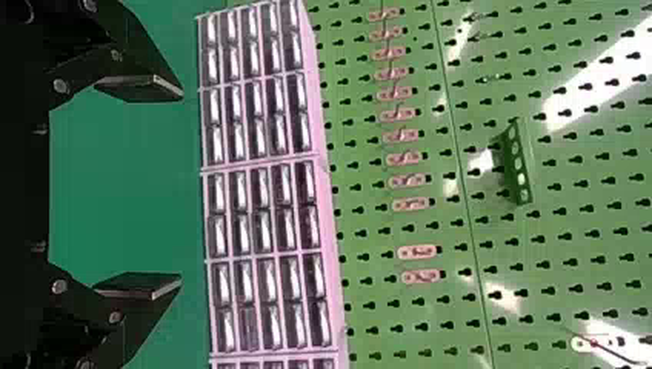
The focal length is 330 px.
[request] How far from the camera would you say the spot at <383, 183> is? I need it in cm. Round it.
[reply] Approx. 72 centimetres.
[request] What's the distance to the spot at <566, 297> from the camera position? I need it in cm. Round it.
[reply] Approx. 63 centimetres.
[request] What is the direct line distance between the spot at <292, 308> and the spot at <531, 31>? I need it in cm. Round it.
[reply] Approx. 75 centimetres.
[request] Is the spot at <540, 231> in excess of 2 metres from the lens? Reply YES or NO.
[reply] NO.
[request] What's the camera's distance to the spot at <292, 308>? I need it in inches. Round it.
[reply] Approx. 22 inches.
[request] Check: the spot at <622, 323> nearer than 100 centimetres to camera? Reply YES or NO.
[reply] YES.
